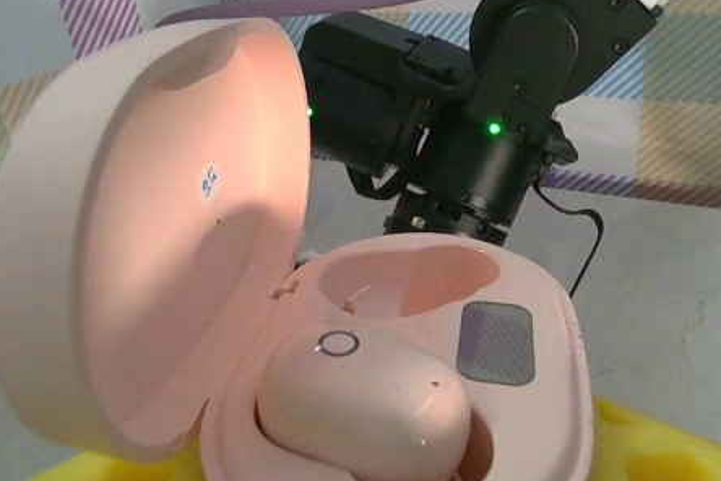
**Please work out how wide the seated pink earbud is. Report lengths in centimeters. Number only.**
1.3

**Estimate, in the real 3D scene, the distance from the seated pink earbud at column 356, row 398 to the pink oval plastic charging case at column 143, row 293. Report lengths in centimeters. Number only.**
2.6

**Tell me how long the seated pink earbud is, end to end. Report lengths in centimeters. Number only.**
2.0

